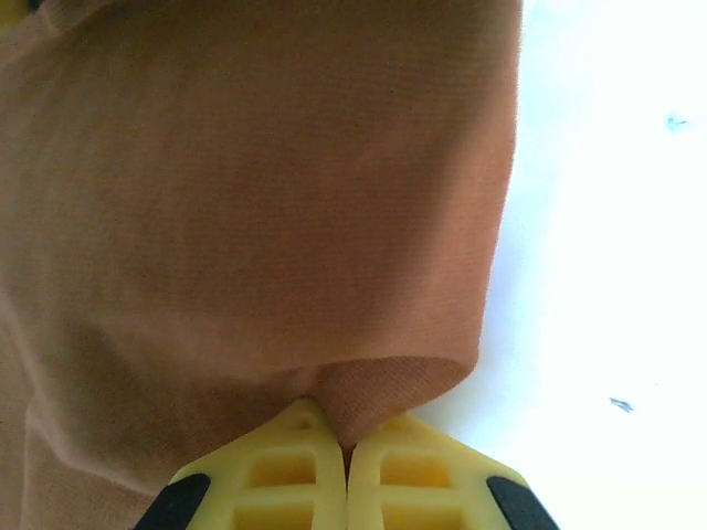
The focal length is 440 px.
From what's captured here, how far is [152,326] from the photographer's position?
0.09 meters

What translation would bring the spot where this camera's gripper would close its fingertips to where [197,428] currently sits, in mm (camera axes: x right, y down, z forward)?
(-36, 3, 7)

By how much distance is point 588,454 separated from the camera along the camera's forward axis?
87 millimetres

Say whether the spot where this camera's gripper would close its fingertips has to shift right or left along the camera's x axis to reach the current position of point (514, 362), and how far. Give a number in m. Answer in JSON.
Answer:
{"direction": "right", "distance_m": 0.033}

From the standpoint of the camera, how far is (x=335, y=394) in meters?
0.08

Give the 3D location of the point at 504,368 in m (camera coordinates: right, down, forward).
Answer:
(0.032, 0.020, 0.087)

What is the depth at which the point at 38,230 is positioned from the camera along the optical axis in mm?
98

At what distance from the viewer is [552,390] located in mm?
86

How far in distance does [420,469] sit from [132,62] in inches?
3.60

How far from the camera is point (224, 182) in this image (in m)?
0.08

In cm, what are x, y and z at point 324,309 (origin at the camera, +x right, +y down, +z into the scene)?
(-0.4, 0.7, 7.9)

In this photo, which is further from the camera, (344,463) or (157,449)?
(157,449)

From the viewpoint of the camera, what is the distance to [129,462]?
4.23 inches

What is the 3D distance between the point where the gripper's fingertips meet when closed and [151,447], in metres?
0.05

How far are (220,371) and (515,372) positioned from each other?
6.1 cm

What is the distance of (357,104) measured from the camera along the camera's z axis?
7.0 cm

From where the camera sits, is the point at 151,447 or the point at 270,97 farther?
the point at 151,447

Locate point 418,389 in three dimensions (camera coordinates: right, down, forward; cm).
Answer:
(1.3, 2.2, 7.9)

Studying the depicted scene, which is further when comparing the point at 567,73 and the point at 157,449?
the point at 157,449

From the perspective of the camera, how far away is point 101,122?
0.284ft

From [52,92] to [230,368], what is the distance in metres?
0.07

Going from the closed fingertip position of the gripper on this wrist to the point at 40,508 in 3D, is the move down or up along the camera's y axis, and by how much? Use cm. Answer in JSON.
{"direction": "down", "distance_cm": 3.9}

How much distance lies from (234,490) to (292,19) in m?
0.07

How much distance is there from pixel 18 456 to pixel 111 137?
0.12 meters

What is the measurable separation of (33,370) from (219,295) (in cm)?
6.7
